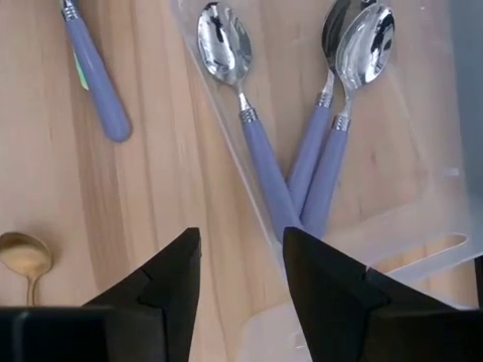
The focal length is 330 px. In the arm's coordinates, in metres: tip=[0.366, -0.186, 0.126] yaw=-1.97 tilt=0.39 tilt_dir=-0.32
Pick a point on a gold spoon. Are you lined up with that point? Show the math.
Gold spoon: pixel (24, 254)
Going straight down, the gripper lands at: (236, 214)
Error right in the picture ≈ -0.147 m
Error up in the picture ≈ -0.028 m
Picture right, in the arm's axes = (cos(yaw), sin(yaw)) = (cos(-1.97), sin(-1.97)) = (-0.389, -0.921)
Picture up, in the arm's axes = (-sin(yaw), cos(yaw)) = (0.921, -0.389)
Move = error right * picture right + error up * picture up = -0.147 * (-0.389, -0.921) + (-0.028) * (0.921, -0.389) = (0.031, 0.146) m
Goal = tip + move = (0.366, -0.186) + (0.031, 0.146) = (0.397, -0.040) m
Distance to move = sqrt(0.031^2 + 0.146^2) = 0.149 m
Lined up (within 0.02 m)? 0.149 >= 0.02, so no
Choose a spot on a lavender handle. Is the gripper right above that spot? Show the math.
Lavender handle: pixel (116, 126)
Going straight down, the gripper lands at: (236, 214)
Error right in the picture ≈ -0.085 m
Error up in the picture ≈ 0.062 m
Picture right, in the arm's axes = (cos(yaw), sin(yaw)) = (cos(-1.97), sin(-1.97)) = (-0.389, -0.921)
Picture up, in the arm's axes = (-sin(yaw), cos(yaw)) = (0.921, -0.389)
Move = error right * picture right + error up * picture up = -0.085 * (-0.389, -0.921) + 0.062 * (0.921, -0.389) = (0.090, 0.054) m
Goal = tip + move = (0.366, -0.186) + (0.090, 0.054) = (0.456, -0.132) m
Distance to move = sqrt(0.090^2 + 0.054^2) = 0.105 m
Lined up (within 0.02 m)? 0.105 >= 0.02, so no
